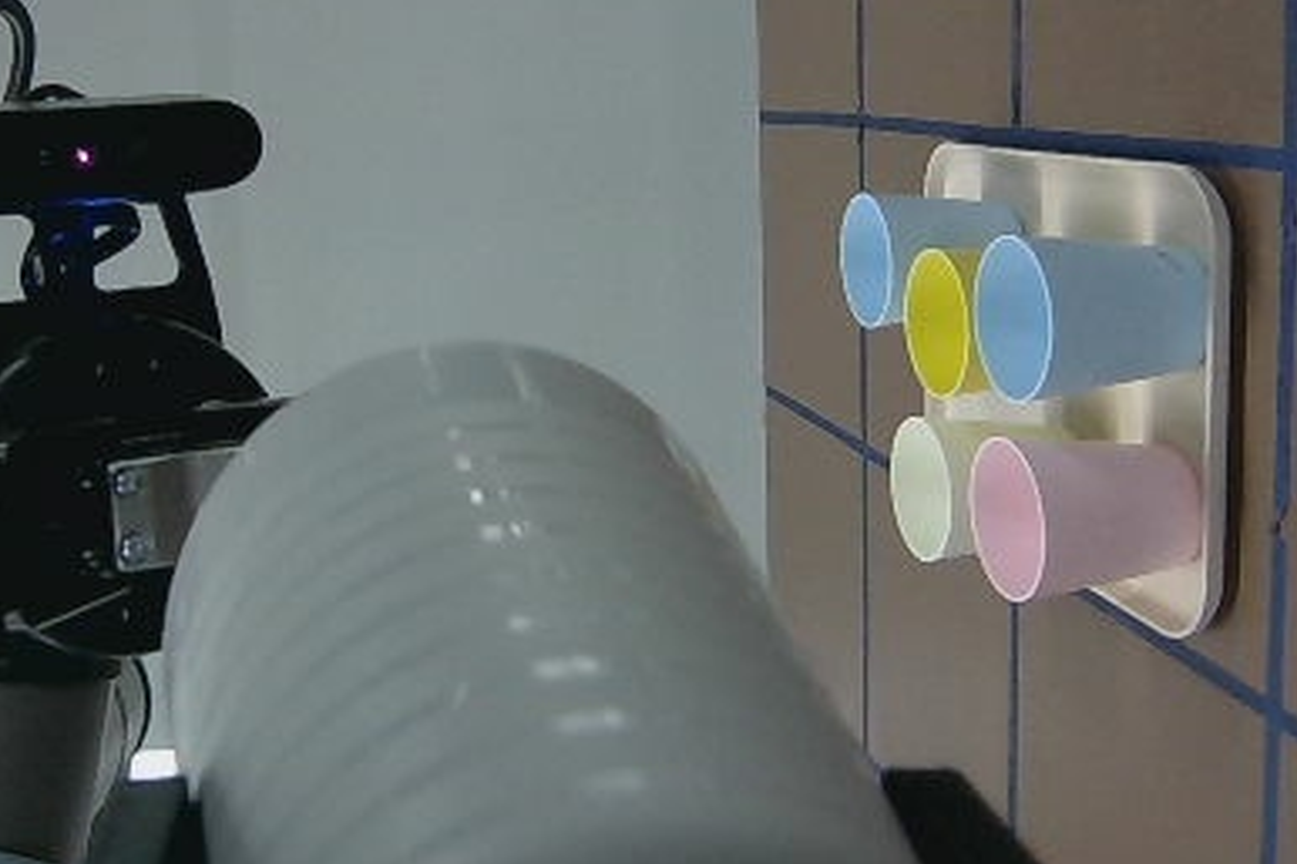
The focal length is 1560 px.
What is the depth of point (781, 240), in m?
1.300
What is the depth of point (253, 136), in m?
0.371
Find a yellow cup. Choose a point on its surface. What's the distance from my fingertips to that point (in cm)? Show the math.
Where the fingertips would meet: at (538, 842), depth ≈ 16.0 cm
Yellow cup: at (942, 277), depth ≈ 79.3 cm
Forward = object depth - fingertip depth = 79.3 - 16.0 = 63.3 cm
Right of the fingertips ≈ 25.1 cm
Down from the fingertips ≈ -5.9 cm
Distance = √(forward² + right² + down²) = √(63.3² + 25.1² + (-5.9)²) = 68.3 cm
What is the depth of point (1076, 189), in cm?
80.7
